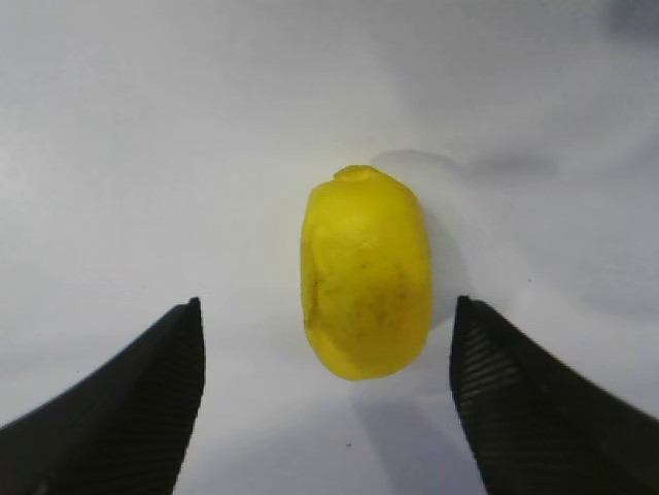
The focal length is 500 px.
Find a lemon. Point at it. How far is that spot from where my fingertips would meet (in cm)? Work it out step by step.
Where the fingertips would meet: pixel (326, 334), depth ≈ 12.1 cm
Lemon: pixel (367, 273), depth ≈ 14.2 cm
Forward = object depth − fingertip depth = 14.2 − 12.1 = 2.1 cm
Right of the fingertips ≈ 1.1 cm
Down from the fingertips ≈ -1.3 cm
Straight-line distance = √(forward² + right² + down²) = √(2.1² + 1.1² + (-1.3)²) = 2.7 cm
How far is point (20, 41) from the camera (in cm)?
17.6
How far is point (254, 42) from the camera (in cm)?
17.1
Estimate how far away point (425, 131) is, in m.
0.176
